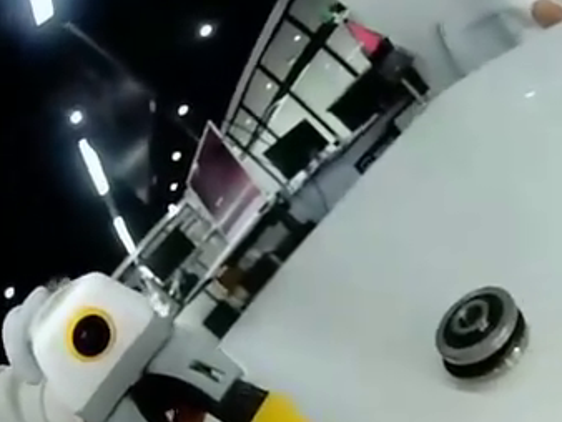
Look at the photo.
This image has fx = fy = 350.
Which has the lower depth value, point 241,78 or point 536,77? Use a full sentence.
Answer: Comparing point 241,78 with point 536,77, the nearer to the camera is point 536,77.
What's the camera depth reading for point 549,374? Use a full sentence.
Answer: Looking through the camera, point 549,374 is about 9.4cm away.
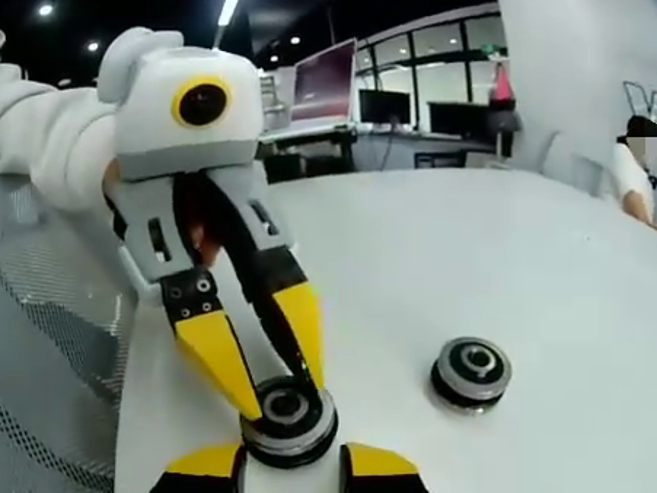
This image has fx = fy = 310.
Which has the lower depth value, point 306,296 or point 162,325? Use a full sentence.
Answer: Comparing point 306,296 with point 162,325, the nearer to the camera is point 306,296.
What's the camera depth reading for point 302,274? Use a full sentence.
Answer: Looking through the camera, point 302,274 is about 13.7cm away.
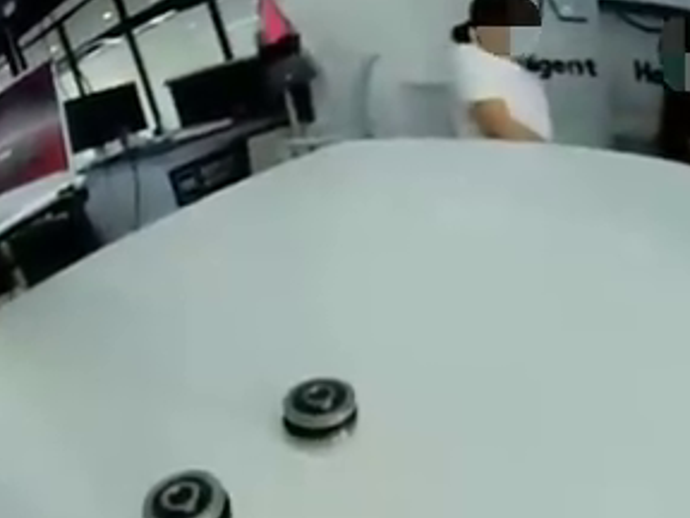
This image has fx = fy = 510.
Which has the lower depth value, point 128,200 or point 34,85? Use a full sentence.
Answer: Comparing point 128,200 with point 34,85, the nearer to the camera is point 34,85.
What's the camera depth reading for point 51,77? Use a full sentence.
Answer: Looking through the camera, point 51,77 is about 72.9cm away.
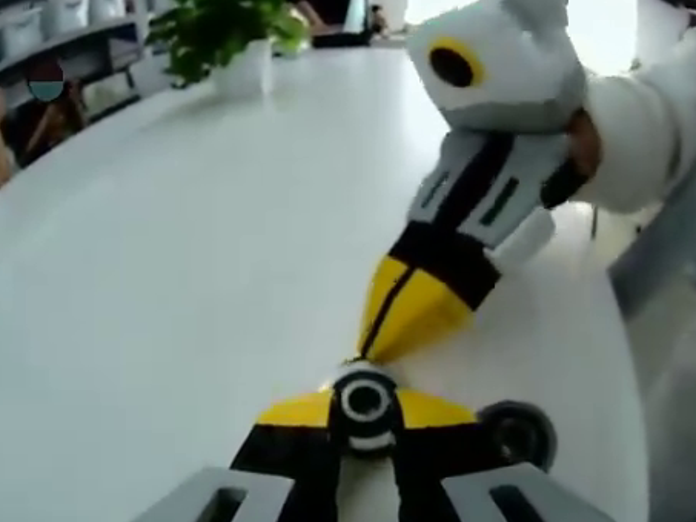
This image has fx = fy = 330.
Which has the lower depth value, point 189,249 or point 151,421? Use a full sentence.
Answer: Comparing point 189,249 with point 151,421, the nearer to the camera is point 151,421.
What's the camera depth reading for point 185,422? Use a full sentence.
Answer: Looking through the camera, point 185,422 is about 13.2cm away.
